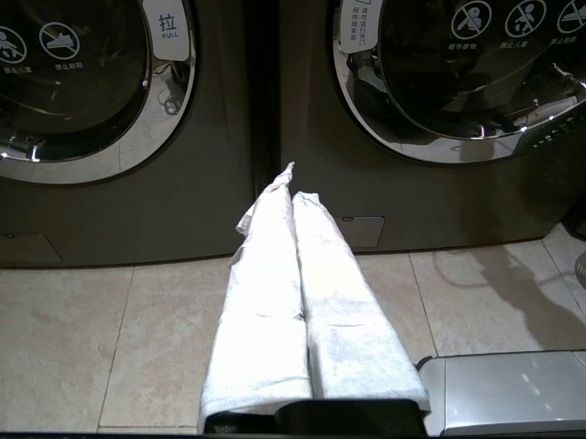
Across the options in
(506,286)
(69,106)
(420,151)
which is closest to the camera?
(69,106)

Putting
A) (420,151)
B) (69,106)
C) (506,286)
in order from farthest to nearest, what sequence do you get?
1. (506,286)
2. (420,151)
3. (69,106)

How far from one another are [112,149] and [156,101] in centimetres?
12.9

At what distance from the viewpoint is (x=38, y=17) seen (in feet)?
1.747

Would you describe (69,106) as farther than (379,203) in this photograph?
No

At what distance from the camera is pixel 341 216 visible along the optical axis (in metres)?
0.912

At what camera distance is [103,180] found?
2.468 feet

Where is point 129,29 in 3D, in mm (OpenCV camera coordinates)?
(-233, -273, 563)

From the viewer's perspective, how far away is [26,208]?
786 mm

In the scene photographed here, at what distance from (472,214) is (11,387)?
1.067 metres

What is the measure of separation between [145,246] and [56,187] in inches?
9.71

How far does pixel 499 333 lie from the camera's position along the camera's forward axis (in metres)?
0.913

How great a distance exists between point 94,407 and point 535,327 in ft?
3.088

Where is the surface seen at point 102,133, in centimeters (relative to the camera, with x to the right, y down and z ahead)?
(-33.2, -15.1, 68.5)

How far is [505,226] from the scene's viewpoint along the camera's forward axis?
1001 millimetres

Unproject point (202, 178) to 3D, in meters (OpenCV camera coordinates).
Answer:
(-0.180, -0.083, 0.802)

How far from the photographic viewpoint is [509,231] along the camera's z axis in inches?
40.22

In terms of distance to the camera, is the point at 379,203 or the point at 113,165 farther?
the point at 379,203

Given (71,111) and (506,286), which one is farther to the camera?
(506,286)

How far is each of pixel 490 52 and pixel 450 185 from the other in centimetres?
28.7

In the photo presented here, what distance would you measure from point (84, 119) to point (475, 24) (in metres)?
0.628

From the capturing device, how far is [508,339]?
905 millimetres

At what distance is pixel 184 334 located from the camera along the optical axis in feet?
2.924
